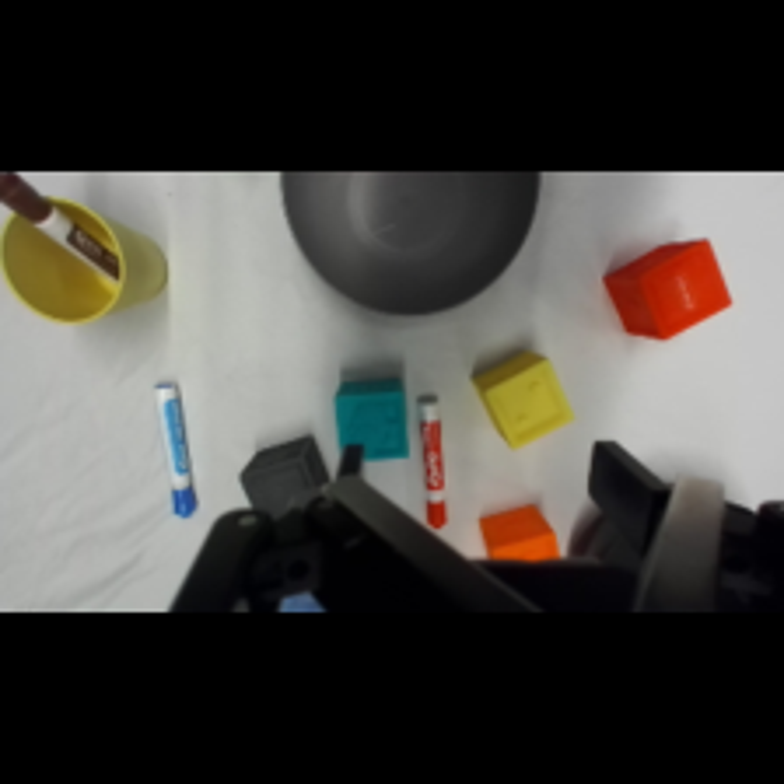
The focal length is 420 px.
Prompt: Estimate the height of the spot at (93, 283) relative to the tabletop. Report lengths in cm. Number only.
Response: 2.1

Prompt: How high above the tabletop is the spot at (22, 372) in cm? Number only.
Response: 0.0

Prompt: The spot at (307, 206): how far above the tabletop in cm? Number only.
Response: 3.6

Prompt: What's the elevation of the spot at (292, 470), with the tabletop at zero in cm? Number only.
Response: 5.4

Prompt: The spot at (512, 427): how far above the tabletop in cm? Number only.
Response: 4.9

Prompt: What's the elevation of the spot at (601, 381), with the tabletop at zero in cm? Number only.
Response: 0.0

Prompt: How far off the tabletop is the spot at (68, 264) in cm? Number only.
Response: 3.5

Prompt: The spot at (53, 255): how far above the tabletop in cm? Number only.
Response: 4.6

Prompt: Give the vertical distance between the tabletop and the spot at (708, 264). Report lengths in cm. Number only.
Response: 5.3

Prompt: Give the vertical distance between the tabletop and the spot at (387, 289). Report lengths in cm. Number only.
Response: 3.2

